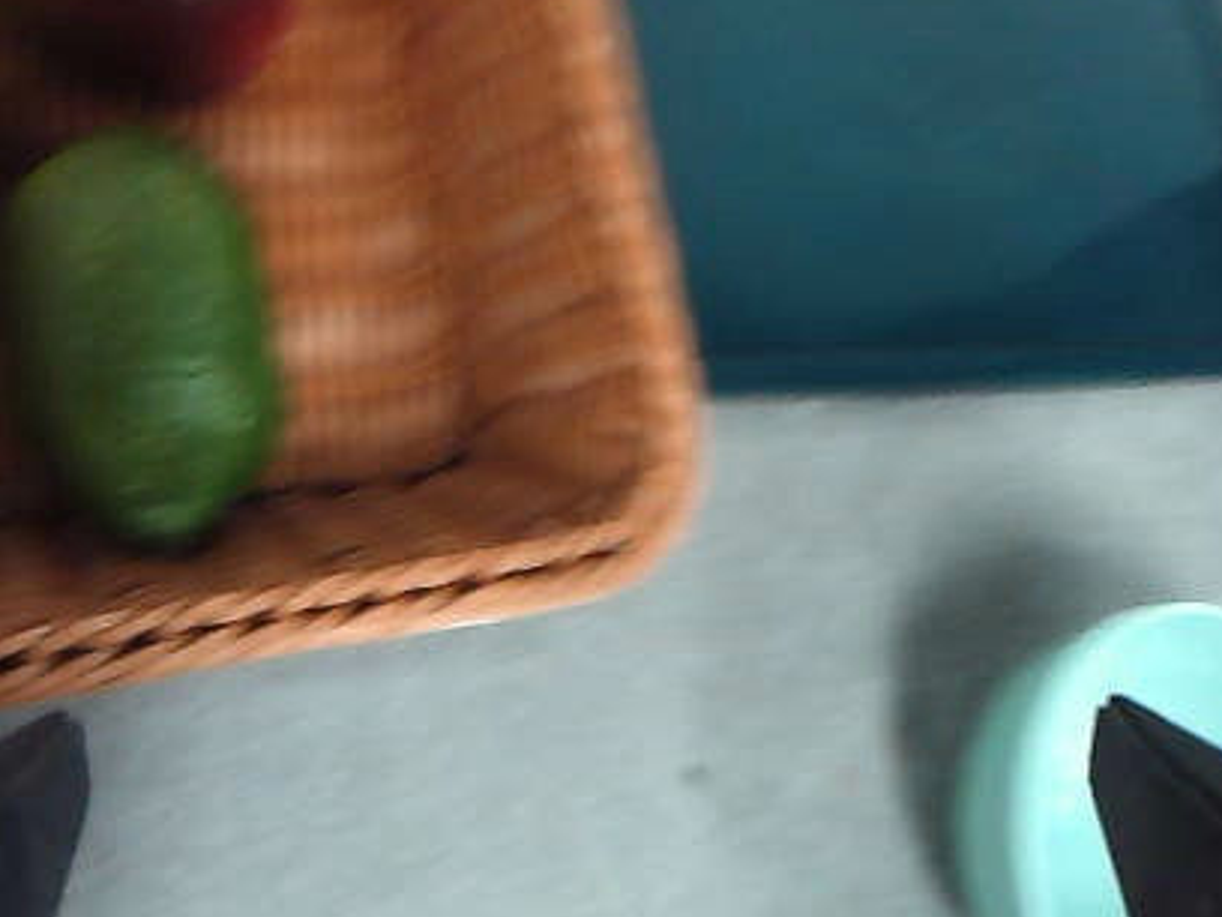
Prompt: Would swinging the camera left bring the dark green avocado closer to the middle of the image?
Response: yes

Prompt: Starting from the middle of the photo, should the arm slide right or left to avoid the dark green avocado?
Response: right

